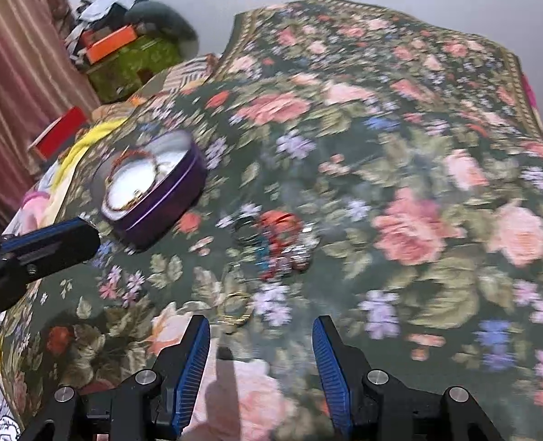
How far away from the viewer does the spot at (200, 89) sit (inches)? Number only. 13.3
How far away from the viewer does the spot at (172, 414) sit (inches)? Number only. 2.3
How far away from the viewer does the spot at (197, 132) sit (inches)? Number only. 10.4
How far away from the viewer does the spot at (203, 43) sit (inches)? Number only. 59.0
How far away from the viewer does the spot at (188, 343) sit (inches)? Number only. 3.6
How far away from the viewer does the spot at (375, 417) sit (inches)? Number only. 2.3
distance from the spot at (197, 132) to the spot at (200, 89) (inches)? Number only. 4.6
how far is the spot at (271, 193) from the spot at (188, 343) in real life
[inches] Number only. 5.2
